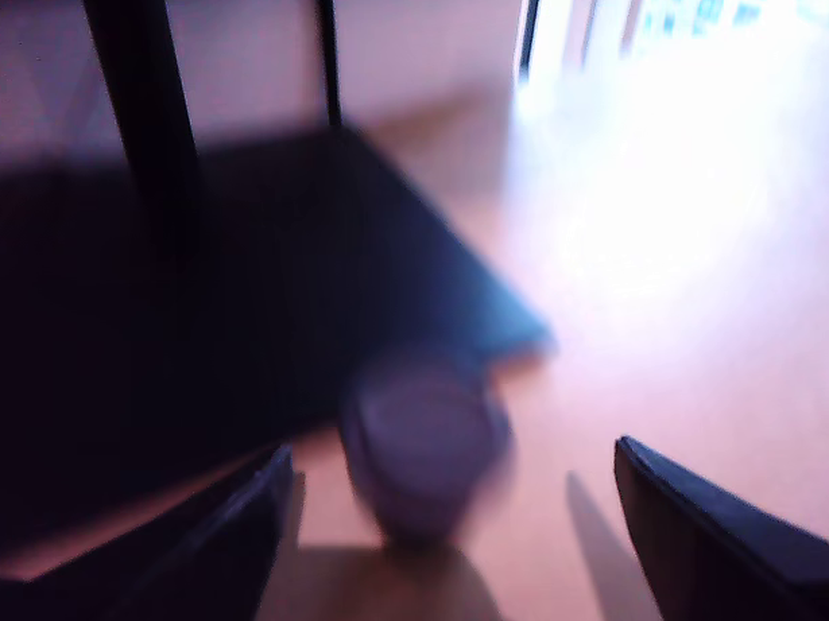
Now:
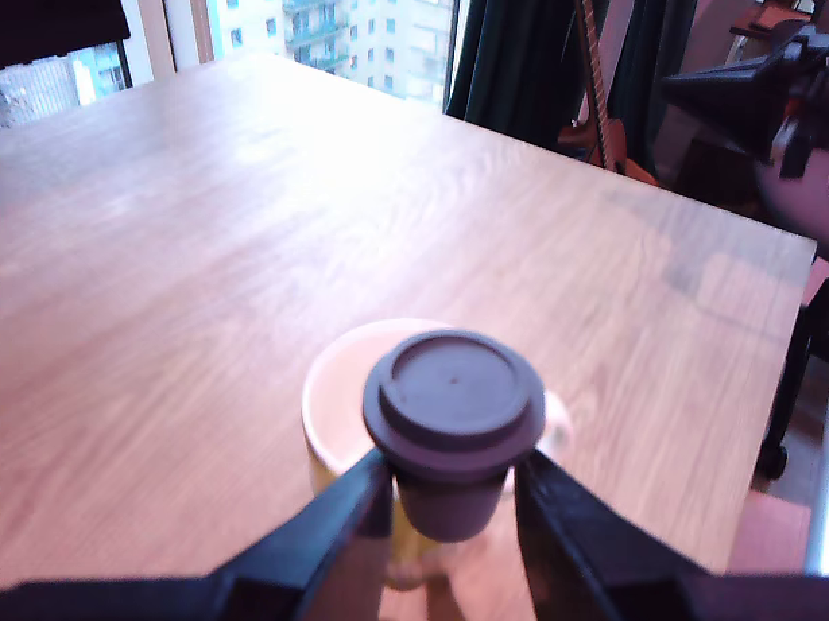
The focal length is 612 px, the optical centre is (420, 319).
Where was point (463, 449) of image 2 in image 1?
moved
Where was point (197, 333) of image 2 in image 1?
out of view
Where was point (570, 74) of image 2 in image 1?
out of view
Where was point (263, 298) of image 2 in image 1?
out of view
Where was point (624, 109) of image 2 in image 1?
out of view
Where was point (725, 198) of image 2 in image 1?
out of view
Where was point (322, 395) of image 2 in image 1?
out of view
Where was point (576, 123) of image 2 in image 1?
out of view
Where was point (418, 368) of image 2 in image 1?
moved
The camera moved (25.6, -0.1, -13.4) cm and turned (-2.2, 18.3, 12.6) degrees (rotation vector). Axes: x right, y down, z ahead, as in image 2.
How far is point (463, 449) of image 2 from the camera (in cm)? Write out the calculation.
In image 1: it moved, so can't triangulate
Estimated depth ≈ 9.4 cm
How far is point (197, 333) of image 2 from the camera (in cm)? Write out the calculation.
In image 1: out of view, so can't triangulate
Estimated depth ≈ 35.5 cm
